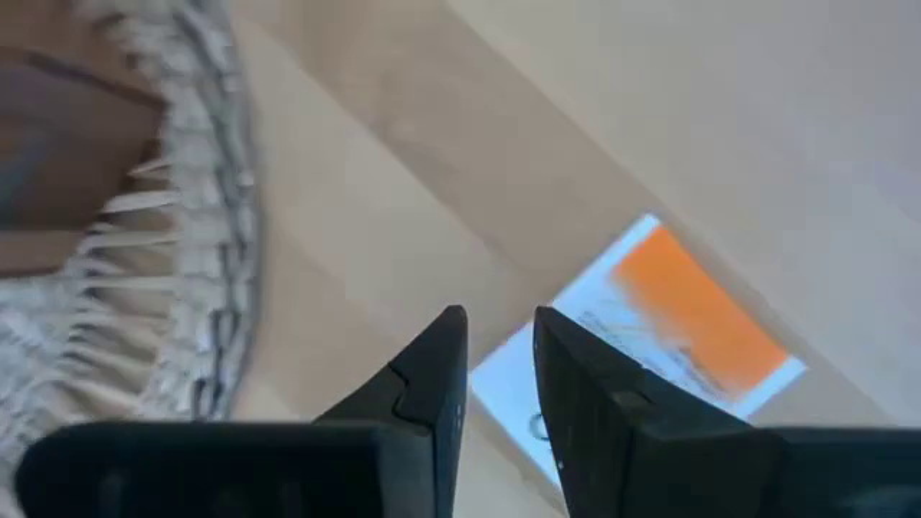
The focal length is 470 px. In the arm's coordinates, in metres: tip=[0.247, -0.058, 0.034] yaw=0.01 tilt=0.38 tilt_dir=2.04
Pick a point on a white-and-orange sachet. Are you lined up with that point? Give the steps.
White-and-orange sachet: pixel (648, 338)
Going straight down, the gripper lands at: (516, 312)
Offset right in the picture ≈ 0.042 m
Offset up in the picture ≈ -0.006 m
Picture right, in the arm's axes = (cos(yaw), sin(yaw)) = (cos(0.01), sin(0.01)) = (1.000, 0.010)
Picture up, in the arm's axes = (-sin(yaw), cos(yaw)) = (-0.010, 1.000)
Move = offset right · picture right + offset up · picture up = 0.042 · (1.000, 0.010) + (-0.006) · (-0.010, 1.000) = (0.042, -0.006) m
Target = tip + move = (0.247, -0.058) + (0.042, -0.006) = (0.289, -0.064) m
Distance to move = √(0.042² + (-0.006)²) = 0.042 m
Lined up (within 0.02 m)? 0.042 ≥ 0.02, so no
